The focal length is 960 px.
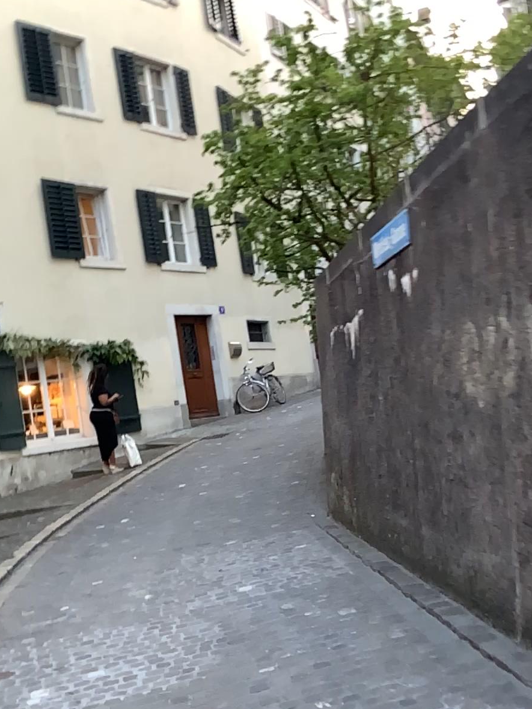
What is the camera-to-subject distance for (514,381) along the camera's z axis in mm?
4177

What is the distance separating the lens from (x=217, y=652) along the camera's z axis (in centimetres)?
479

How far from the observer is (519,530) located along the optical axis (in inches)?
164

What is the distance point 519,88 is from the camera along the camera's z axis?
4.10 metres

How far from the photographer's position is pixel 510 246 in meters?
4.19

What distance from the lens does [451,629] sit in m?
4.55

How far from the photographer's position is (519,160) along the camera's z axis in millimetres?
4084
